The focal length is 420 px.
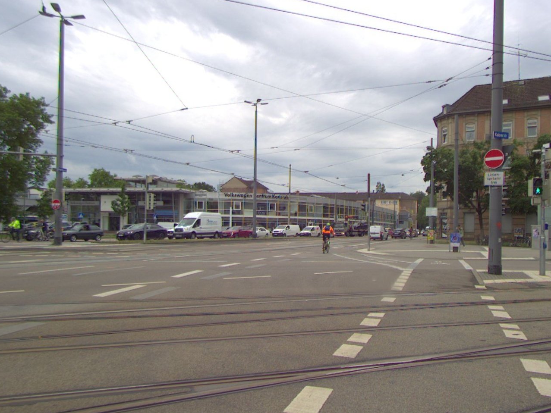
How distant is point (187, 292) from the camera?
28.3 feet

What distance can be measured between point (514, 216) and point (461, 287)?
4656 centimetres

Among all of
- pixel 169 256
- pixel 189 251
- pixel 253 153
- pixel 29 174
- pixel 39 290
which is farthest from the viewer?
pixel 29 174

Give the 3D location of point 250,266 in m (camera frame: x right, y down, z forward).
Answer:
(-0.79, 1.81, 13.31)

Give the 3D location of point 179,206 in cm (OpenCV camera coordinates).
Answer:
(-1732, -2, 7634)

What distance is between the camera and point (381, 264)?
1440 centimetres

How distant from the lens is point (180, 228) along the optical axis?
39192mm

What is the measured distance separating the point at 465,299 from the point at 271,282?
4271mm

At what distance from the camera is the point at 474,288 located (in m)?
10.1

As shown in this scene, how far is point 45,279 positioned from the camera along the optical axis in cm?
989

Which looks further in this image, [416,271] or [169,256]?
[169,256]

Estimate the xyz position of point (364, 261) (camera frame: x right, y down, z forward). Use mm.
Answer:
(3327, 1984, 15836)

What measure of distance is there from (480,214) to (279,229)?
85.8 feet

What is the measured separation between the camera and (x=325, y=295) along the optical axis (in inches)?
344

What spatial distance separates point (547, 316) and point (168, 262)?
1077 centimetres

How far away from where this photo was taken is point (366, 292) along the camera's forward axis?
9.10 metres

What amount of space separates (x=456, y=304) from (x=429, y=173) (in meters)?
34.7

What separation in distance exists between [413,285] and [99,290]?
7.12m

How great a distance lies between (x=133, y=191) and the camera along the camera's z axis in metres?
76.0

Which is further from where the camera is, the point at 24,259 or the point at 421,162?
the point at 421,162

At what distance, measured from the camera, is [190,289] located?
9.01 metres

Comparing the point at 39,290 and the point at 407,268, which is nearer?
the point at 39,290

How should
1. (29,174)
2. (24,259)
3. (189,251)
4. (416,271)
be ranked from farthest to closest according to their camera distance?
(29,174), (189,251), (24,259), (416,271)
